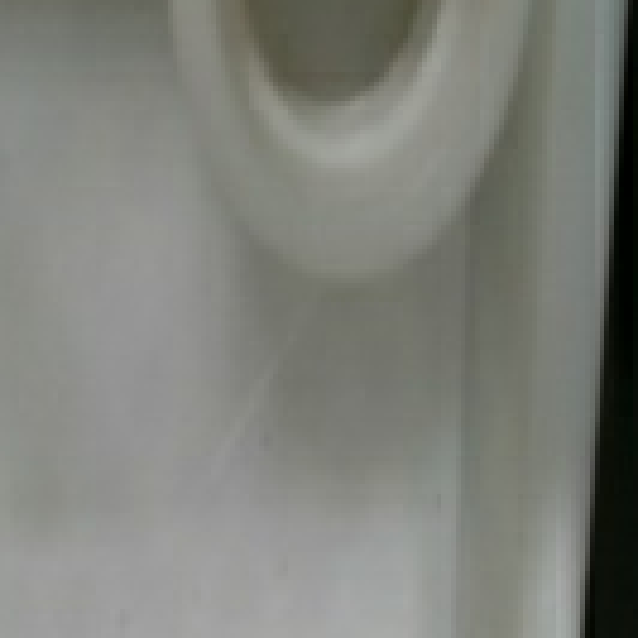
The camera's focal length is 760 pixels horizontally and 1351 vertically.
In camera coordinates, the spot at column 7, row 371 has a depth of 11 centimeters.
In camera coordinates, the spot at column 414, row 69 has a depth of 10 centimeters.
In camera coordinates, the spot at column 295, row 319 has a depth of 11 centimeters.
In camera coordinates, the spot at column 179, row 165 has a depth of 10 centimeters.
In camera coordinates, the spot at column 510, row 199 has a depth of 11 centimeters.
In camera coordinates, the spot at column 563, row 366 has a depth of 11 centimeters.
